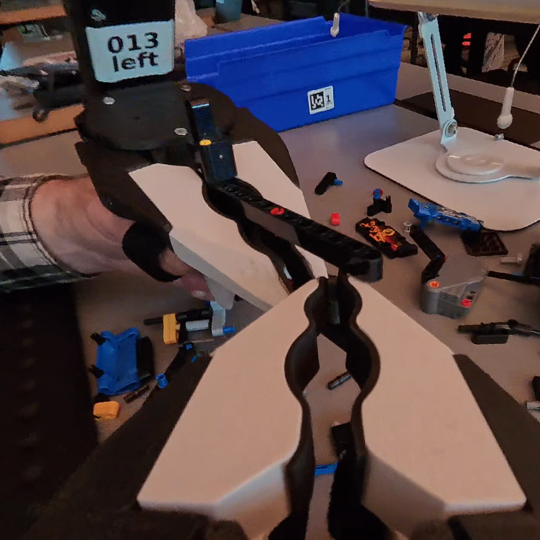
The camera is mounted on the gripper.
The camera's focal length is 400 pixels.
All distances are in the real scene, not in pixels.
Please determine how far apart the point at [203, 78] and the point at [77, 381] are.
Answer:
22.1 in
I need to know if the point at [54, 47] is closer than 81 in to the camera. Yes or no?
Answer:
yes
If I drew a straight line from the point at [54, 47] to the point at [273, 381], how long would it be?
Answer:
63.4 in
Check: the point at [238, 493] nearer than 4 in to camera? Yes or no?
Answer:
yes
